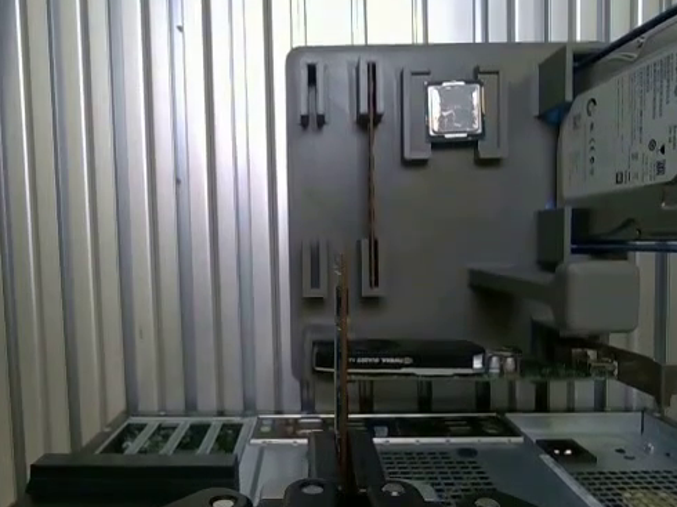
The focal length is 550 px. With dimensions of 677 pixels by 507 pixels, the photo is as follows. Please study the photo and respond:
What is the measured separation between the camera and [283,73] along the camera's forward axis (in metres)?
0.353

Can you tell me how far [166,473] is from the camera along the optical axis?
22.2 centimetres

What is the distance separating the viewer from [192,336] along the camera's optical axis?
1.156 ft

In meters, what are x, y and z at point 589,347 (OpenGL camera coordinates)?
(0.139, -0.053, -0.310)

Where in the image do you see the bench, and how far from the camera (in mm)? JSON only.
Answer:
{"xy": [137, 220], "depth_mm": 349}

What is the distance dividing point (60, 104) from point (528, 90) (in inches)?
11.80

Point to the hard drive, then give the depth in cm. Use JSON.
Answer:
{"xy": [640, 115], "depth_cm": 27.4}

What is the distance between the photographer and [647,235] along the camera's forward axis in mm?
272

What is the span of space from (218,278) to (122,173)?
0.092 metres

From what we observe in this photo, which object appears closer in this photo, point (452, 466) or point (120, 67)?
point (452, 466)

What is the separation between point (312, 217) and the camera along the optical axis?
0.351 meters

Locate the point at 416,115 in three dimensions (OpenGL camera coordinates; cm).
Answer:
(4.8, 8.5, -34.6)

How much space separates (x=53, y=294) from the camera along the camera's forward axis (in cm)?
34.6

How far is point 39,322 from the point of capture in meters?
0.346

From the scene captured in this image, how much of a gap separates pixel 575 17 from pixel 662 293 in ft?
0.618

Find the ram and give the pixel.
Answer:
(341, 359)

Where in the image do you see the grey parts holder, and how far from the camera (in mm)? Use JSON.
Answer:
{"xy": [412, 239], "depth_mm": 355}

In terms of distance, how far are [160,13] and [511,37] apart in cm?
22.5

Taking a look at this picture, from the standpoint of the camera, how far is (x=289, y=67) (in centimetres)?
34.9

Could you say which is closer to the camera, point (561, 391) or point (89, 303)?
point (89, 303)
